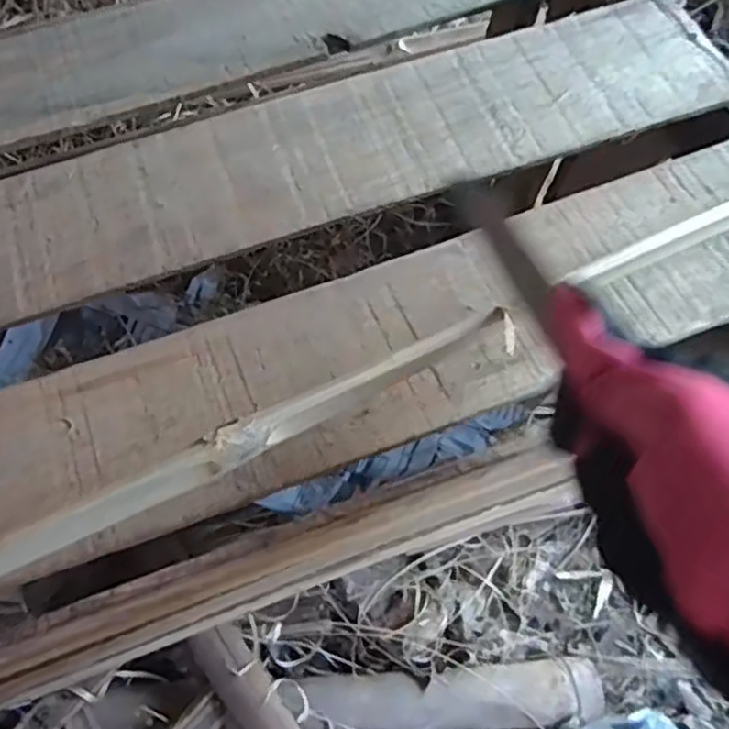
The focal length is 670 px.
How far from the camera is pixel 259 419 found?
0.249 m

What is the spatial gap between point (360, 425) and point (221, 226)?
12.9cm

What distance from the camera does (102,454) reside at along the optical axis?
11.79 inches

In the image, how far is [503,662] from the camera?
26.41 inches

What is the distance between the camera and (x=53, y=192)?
34.8cm

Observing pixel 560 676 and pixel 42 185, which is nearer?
pixel 42 185

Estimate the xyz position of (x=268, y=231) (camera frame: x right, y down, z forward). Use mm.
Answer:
(-53, -72, 349)

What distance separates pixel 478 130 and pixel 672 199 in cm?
10.9

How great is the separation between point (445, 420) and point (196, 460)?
124 mm

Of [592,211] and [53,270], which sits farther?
[592,211]

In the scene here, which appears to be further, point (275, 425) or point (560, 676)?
point (560, 676)

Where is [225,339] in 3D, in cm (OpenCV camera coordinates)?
(-7.0, -1.3, 32.4)

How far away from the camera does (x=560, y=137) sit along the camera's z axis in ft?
1.254

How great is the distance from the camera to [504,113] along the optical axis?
0.388 m

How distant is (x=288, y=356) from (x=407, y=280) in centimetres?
7.5

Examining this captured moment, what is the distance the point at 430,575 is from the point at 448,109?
464mm

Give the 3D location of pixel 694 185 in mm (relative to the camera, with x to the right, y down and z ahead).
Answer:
(176, -98, 377)

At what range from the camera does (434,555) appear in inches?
27.38

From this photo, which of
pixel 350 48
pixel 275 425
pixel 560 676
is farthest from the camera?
pixel 560 676

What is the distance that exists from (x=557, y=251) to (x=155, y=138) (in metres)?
0.230

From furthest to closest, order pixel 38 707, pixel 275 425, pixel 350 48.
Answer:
1. pixel 38 707
2. pixel 350 48
3. pixel 275 425

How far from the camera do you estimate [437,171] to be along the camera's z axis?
37.0cm

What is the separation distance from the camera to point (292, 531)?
0.974ft
